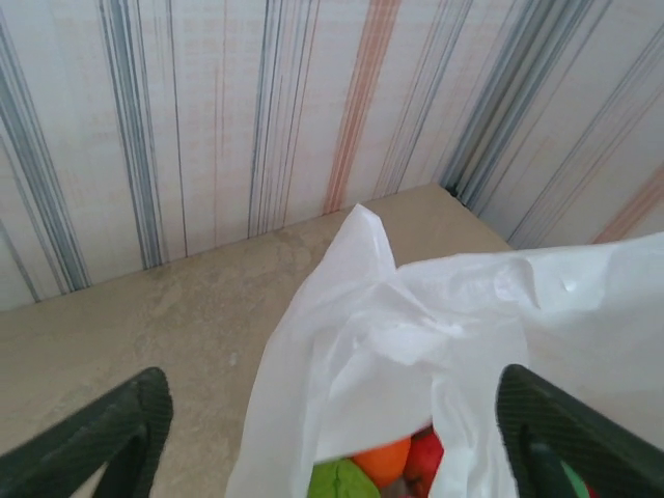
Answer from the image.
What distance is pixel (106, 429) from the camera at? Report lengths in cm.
It's 7.2cm away.
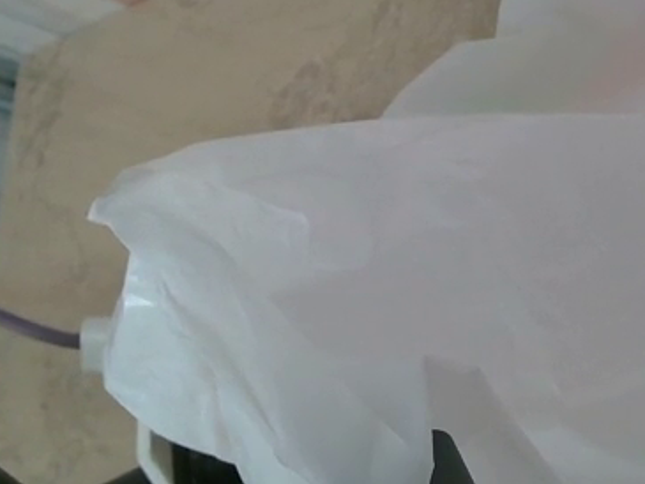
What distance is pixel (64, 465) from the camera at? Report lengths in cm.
It's 63.3cm away.
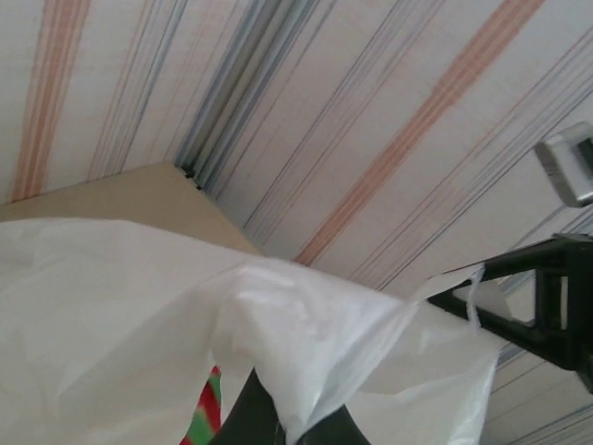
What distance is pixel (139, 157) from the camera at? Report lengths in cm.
It's 63.2cm away.
